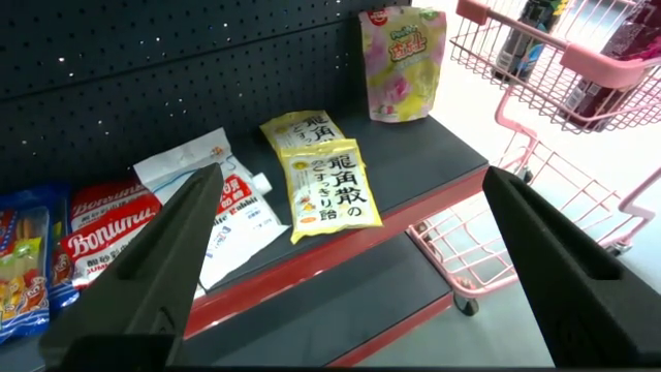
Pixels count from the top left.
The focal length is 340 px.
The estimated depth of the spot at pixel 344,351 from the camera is 75.4 cm.
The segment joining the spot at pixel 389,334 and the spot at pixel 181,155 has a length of 61.4 cm.
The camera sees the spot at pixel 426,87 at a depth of 64.1 cm.
